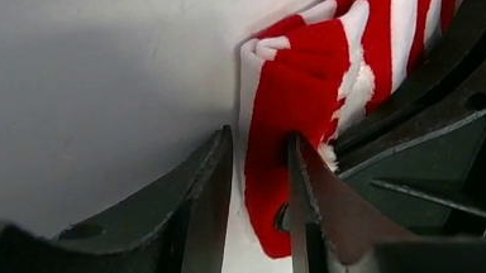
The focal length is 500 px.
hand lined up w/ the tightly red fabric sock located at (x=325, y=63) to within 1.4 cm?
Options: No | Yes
No
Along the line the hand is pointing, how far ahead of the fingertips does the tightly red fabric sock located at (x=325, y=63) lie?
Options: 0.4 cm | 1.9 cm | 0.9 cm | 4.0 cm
1.9 cm
